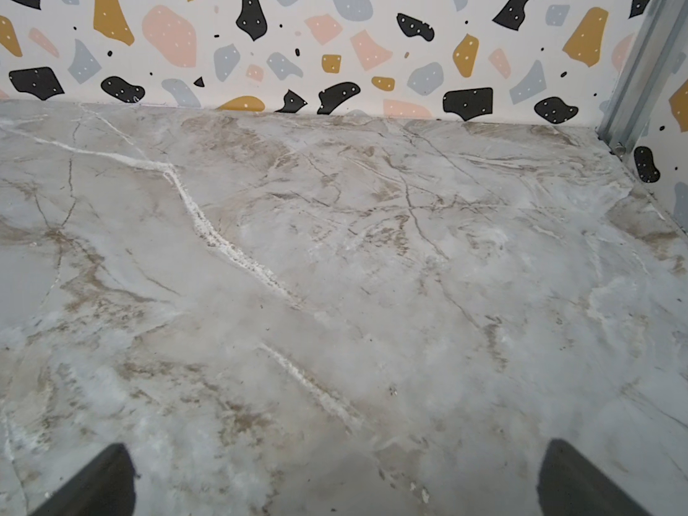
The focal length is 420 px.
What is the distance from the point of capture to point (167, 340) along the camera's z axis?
0.24 meters

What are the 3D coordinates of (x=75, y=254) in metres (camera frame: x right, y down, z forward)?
(-0.180, -0.003, 0.279)

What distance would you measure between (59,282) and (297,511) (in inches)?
7.76

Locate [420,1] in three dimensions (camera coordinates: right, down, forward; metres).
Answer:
(0.077, -0.243, 0.404)

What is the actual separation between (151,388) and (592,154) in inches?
16.30

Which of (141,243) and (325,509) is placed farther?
(141,243)

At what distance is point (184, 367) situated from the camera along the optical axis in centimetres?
22.5

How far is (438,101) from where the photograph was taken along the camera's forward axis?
1.530 ft

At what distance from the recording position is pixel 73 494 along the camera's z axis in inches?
3.13

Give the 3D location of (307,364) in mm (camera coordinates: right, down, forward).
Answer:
(-20, 53, 229)

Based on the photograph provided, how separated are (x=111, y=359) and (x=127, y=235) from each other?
99mm

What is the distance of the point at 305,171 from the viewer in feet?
1.18

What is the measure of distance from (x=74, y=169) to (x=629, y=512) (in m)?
0.41

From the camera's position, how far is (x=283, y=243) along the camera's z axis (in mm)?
295

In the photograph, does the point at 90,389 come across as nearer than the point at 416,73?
Yes

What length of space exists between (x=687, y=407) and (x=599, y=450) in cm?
6.0

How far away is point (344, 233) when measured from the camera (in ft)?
1.00

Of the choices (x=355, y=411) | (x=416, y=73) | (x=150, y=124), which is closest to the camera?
(x=355, y=411)

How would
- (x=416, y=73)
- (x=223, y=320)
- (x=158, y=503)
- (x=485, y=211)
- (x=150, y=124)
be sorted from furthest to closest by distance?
1. (x=416, y=73)
2. (x=150, y=124)
3. (x=485, y=211)
4. (x=223, y=320)
5. (x=158, y=503)

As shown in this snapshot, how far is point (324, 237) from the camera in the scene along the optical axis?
30.0 centimetres

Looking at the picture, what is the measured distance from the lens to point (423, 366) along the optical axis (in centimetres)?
23.1

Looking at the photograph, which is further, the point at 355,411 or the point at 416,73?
the point at 416,73

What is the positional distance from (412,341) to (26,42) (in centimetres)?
50.9
